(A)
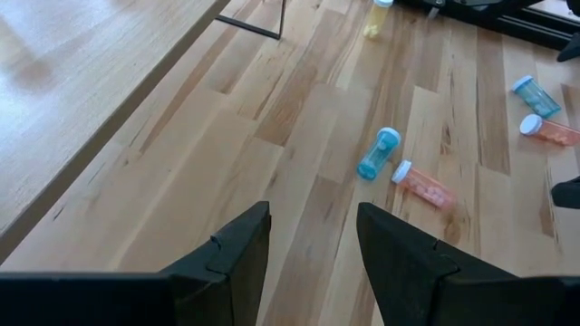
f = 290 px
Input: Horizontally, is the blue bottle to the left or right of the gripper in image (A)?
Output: Right.
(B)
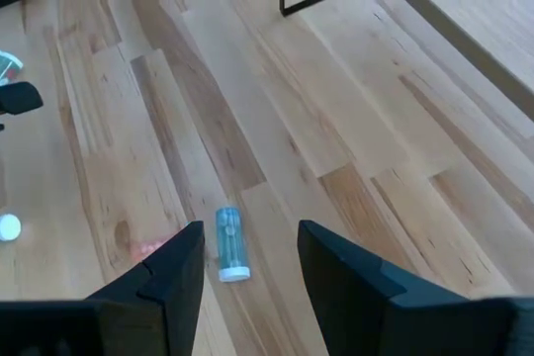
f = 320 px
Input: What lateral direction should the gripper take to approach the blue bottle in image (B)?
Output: Left.
